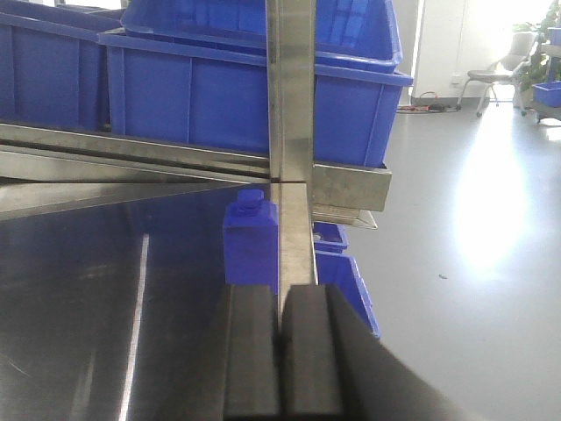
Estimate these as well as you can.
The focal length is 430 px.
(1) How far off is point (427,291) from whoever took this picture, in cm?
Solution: Roughly 178.0 centimeters.
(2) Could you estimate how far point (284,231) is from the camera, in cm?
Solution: Roughly 48.9 centimeters.
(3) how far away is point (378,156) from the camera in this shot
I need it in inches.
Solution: Roughly 27.4 inches.
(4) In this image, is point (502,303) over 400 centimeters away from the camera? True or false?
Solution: False.
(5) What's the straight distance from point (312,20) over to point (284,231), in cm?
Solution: Roughly 27.1 centimeters.
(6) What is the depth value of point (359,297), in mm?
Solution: Roughly 1096 millimeters.
